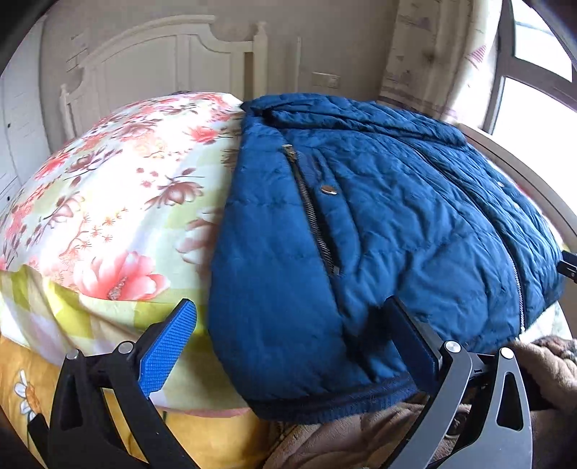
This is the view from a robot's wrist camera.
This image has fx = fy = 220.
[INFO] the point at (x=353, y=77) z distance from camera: 99 centimetres
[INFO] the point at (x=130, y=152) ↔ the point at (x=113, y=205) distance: 10 centimetres
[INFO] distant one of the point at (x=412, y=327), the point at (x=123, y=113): the point at (x=123, y=113)
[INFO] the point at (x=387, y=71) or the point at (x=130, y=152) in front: the point at (x=130, y=152)
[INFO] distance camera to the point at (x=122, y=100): 84 centimetres
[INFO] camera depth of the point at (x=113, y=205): 16 centimetres
